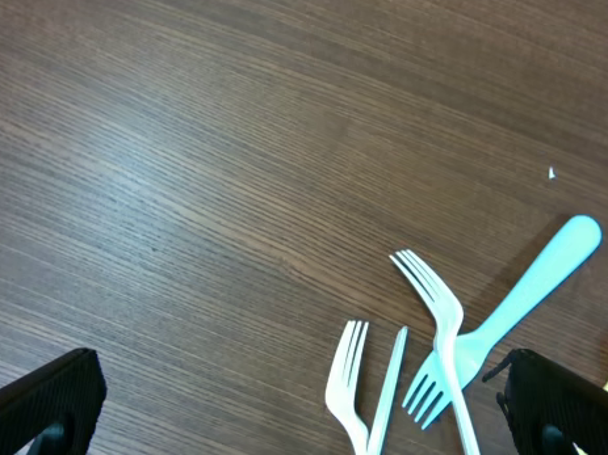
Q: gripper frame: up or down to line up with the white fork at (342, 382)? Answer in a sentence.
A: To aim directly at the white fork at (342, 382), the end effector must shift, in its own frame, down.
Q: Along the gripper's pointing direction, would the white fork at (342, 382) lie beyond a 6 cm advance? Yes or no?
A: yes
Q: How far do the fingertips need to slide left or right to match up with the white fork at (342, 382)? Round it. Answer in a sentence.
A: In the left-right direction, the white fork at (342, 382) is displaced from the claw by 0.02 m to the right.
